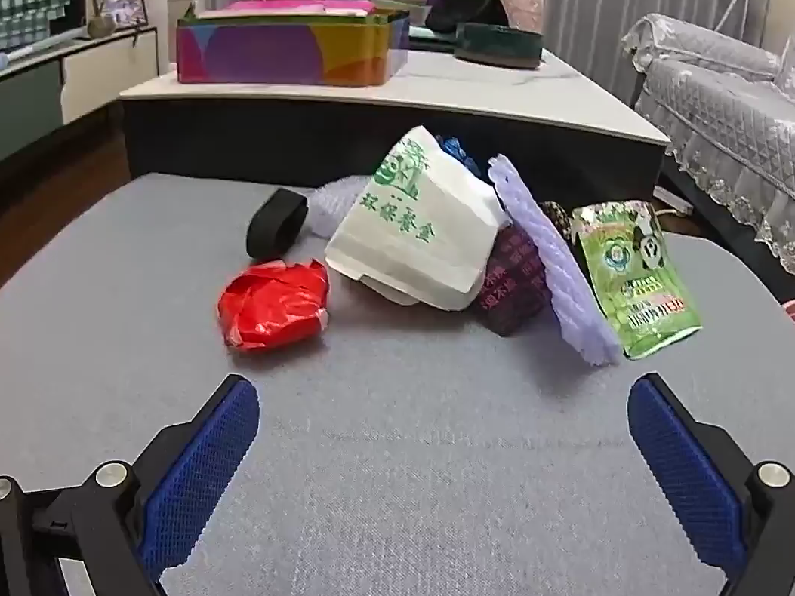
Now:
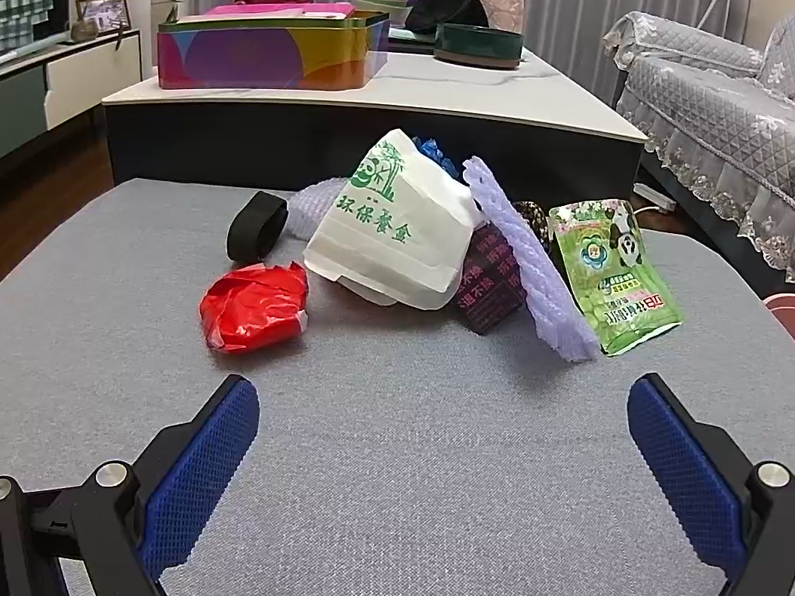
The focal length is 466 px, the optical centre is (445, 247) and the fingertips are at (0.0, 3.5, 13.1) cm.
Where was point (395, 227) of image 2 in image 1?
[419, 226]
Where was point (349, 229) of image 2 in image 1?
[372, 227]
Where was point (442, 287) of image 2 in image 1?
[465, 287]
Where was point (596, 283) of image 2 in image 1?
[618, 285]
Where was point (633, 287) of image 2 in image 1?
[656, 290]
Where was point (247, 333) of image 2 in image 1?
[266, 331]
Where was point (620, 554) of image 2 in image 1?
[639, 558]
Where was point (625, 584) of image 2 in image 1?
[642, 588]
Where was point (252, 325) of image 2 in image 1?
[272, 322]
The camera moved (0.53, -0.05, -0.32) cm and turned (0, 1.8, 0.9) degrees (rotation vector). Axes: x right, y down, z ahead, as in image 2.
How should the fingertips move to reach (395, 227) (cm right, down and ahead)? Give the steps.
Match in image 1: (419, 226)
Lens distortion: small
Corrected for the turn = (419, 226) rotated by (0, -1.8, -0.9) degrees = (404, 226)
Disparity in x = 404 − 395 = 9 px, too small to triangulate
Depth by eye ≈ 28.6 cm
Right of the camera = (x − centre x) × depth ÷ focal length = (395 − 445) × 28.6 ÷ 466 = -3.1 cm
Down from the camera = (y − centre y) × depth ÷ focal length = (227 − 247) × 28.6 ÷ 466 = -1.2 cm
From the fingertips = (right, down, depth) − fingertips = (-3.1, -1.2, 28.6) − (0.0, 3.5, 13.1) = (-3.1, -4.7, 15.5) cm
Would the fingertips close on that exact spot? no
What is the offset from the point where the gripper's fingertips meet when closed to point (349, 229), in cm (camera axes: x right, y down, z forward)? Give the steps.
Match in image 1: (372, 227)
Lens distortion: small
Corrected for the turn = (372, 227) rotated by (0, -1.8, -0.9) degrees = (357, 228)
Disparity in x = 357 − 349 = 8 px, too small to triangulate
Depth by eye ≈ 28.0 cm
Right of the camera = (x − centre x) × depth ÷ focal length = (349 − 445) × 28.0 ÷ 466 = -5.8 cm
Down from the camera = (y − centre y) × depth ÷ focal length = (229 − 247) × 28.0 ÷ 466 = -1.1 cm
From the fingertips = (right, down, depth) − fingertips = (-5.8, -1.1, 28.0) − (0.0, 3.5, 13.1) = (-5.8, -4.6, 14.9) cm
Would the fingertips close on that exact spot? no
